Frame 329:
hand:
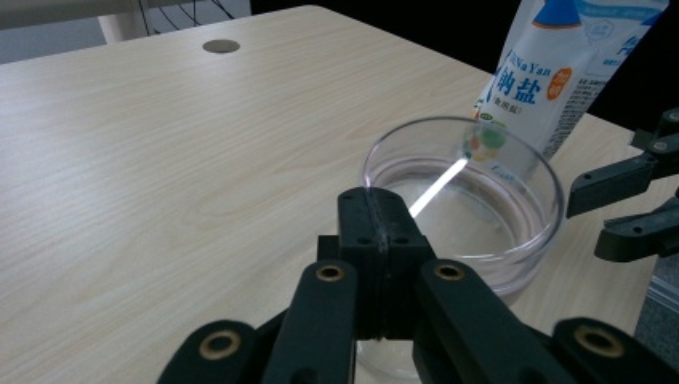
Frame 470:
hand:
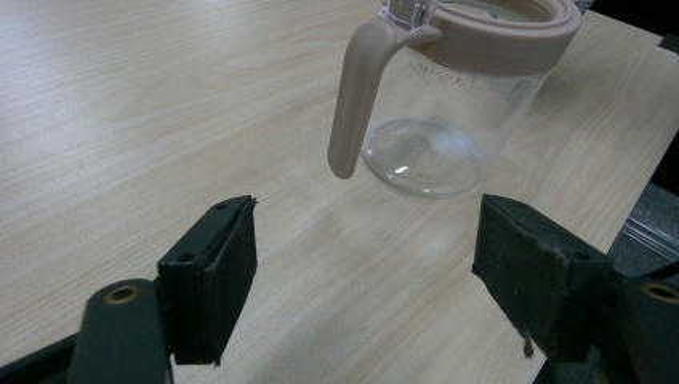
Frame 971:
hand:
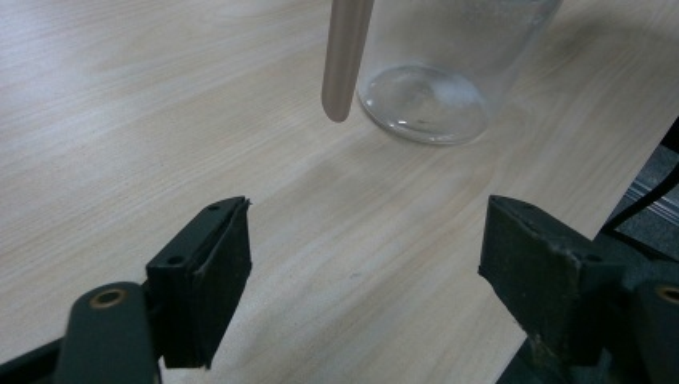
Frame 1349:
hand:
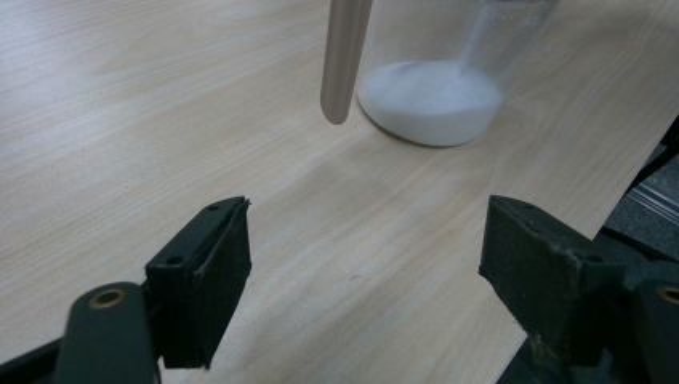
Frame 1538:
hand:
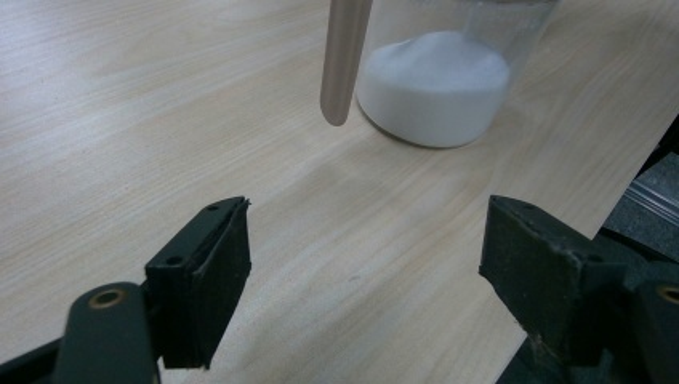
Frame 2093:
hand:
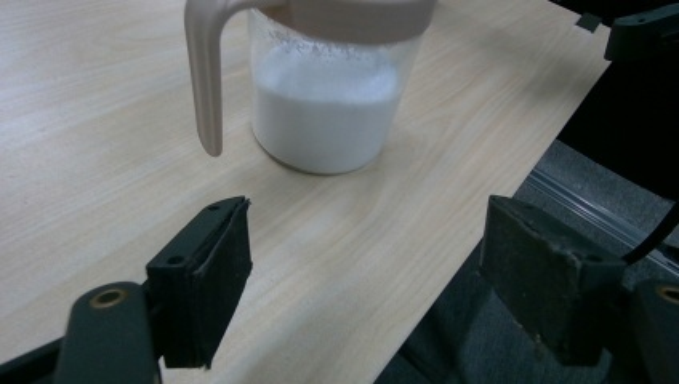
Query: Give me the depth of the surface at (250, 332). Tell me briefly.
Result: Roughly 13.0 centimetres from the viewpoint.
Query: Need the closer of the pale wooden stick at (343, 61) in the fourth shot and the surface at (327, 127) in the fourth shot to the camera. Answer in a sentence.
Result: Pretty sure it's the pale wooden stick at (343, 61) in the fourth shot.
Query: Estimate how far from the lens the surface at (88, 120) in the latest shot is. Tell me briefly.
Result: It's 18.2 centimetres away.
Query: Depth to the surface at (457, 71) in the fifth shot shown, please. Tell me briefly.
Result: The depth is 14.6 centimetres.
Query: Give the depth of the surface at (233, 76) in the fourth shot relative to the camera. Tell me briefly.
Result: Its depth is about 20.2 centimetres.
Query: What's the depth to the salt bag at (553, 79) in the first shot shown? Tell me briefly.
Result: 19.4 centimetres from the camera.
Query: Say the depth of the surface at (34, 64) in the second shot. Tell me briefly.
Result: Depth: 22.6 centimetres.
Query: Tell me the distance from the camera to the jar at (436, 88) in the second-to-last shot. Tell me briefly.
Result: Maybe 15.4 centimetres.
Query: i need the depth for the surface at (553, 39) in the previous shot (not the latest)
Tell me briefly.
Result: I'd say 26.9 centimetres.
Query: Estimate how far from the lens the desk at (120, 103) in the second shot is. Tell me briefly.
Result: Roughly 21.1 centimetres.
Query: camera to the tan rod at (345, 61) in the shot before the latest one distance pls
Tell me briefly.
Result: About 13.1 centimetres.
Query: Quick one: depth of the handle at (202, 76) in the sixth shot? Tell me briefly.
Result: Looks like 12.5 centimetres.
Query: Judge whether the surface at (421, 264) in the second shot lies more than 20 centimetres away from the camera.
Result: No.
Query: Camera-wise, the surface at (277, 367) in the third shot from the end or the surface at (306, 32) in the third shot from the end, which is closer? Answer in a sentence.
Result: That would be the surface at (277, 367) in the third shot from the end.
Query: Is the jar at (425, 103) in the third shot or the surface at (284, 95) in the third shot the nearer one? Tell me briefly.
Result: Looks like the jar at (425, 103) in the third shot.
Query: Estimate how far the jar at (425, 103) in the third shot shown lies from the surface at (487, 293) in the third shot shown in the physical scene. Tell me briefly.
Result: I'd say 8.7 centimetres.
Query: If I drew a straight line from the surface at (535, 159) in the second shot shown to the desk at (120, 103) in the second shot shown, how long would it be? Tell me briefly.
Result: Close to 26.4 centimetres.
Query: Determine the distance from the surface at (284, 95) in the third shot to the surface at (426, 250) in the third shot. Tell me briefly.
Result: Around 11.5 centimetres, point to point.
